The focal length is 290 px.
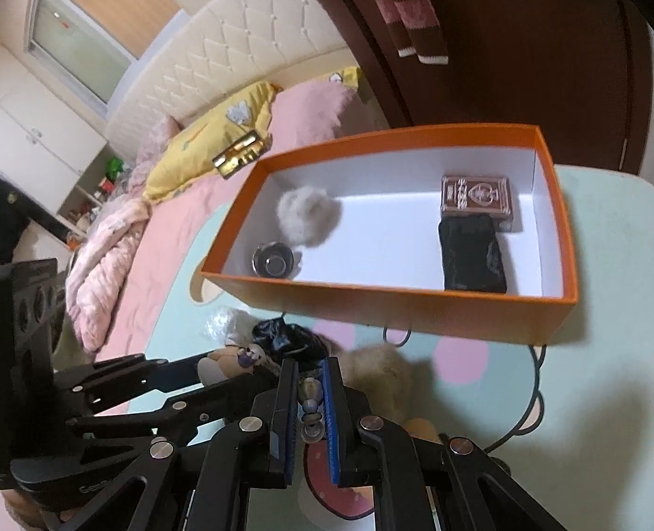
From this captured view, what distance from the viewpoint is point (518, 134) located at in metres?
0.148

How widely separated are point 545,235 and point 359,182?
0.167 m

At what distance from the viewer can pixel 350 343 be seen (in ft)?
0.668

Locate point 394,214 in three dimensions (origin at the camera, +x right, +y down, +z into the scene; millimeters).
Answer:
(58, -45, 244)

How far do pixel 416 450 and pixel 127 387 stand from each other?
144mm

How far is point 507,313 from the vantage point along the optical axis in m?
0.123

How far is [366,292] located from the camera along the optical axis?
156 millimetres

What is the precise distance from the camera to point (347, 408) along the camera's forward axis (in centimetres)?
8.2

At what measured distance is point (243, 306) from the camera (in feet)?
0.890

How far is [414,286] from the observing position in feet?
0.666

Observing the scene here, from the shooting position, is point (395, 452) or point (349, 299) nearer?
point (395, 452)

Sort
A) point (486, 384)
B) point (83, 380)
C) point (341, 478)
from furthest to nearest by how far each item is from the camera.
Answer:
point (486, 384) > point (83, 380) > point (341, 478)

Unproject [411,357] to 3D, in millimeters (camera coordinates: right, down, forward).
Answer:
(56, 59, 179)

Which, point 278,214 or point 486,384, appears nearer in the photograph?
point 486,384

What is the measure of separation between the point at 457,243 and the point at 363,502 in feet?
0.578

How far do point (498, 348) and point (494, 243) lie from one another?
6.6cm

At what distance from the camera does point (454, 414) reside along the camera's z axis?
14.7cm
